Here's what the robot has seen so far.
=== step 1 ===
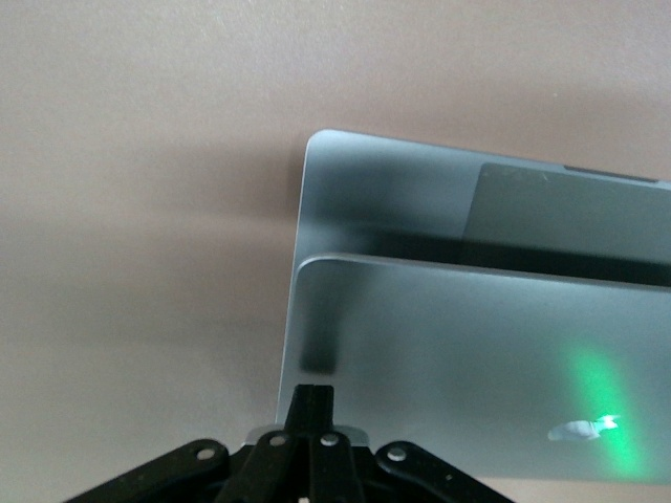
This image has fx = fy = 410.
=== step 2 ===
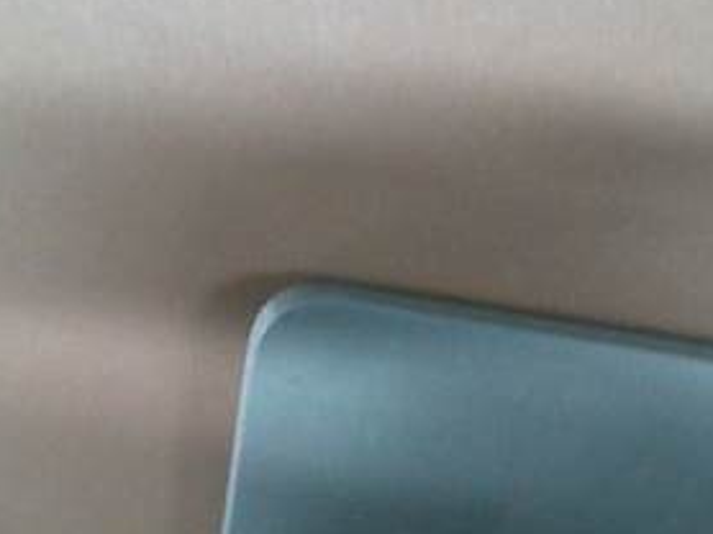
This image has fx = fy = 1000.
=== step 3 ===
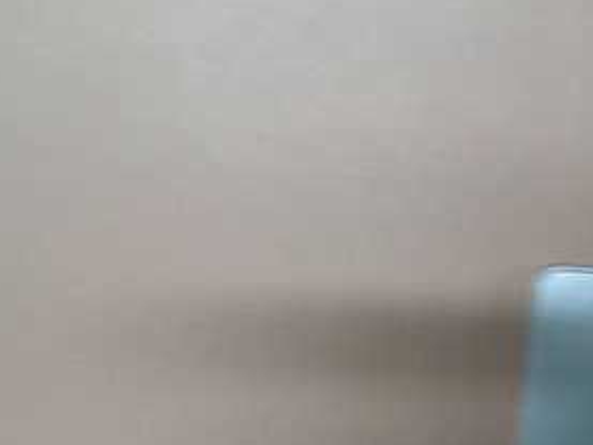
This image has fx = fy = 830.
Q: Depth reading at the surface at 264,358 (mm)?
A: 342 millimetres
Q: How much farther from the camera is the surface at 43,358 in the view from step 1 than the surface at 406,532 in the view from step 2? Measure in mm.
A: 74 millimetres
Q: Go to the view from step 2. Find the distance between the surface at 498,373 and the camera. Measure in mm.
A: 142 millimetres
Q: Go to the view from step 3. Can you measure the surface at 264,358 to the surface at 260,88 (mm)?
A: 108 millimetres
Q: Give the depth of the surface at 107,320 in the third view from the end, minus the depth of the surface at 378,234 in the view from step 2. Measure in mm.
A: 76 millimetres
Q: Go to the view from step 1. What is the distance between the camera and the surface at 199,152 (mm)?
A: 186 millimetres
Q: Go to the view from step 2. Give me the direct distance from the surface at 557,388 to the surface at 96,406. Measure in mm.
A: 67 millimetres
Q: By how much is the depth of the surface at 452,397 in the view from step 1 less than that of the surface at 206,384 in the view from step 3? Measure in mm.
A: 151 millimetres
